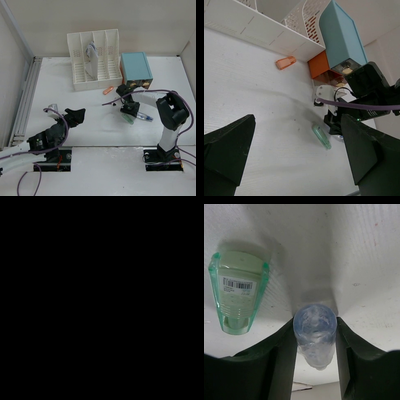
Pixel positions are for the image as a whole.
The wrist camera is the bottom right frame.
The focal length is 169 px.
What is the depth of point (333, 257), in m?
0.092
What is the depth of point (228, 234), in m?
0.074
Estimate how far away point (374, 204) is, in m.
0.069
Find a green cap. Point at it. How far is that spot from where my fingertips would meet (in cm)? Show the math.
Where the fingertips would meet: pixel (316, 320), depth ≈ 14.9 cm
Green cap: pixel (238, 291), depth ≈ 8.7 cm
Ahead = object depth − fingertip depth = 8.7 − 14.9 = -6.2 cm
Right of the fingertips ≈ -3.8 cm
Down from the fingertips ≈ -2.3 cm
Straight-line distance = √(ahead² + right² + down²) = √((-6.2)² + (-3.8)² + (-2.3)²) = 7.6 cm
